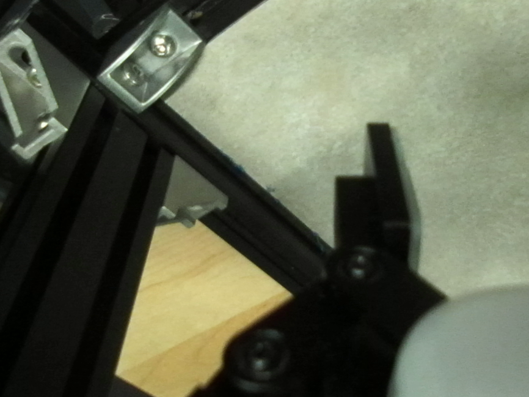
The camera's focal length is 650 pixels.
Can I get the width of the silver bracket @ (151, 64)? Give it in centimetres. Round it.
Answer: For the silver bracket @ (151, 64), the width is 2 centimetres.
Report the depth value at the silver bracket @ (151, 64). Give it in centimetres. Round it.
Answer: In this image, the depth of the silver bracket @ (151, 64) is roughly 23 centimetres.
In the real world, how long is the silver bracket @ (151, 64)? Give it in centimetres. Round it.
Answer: The estimate for the length of the silver bracket @ (151, 64) is 3 centimetres.
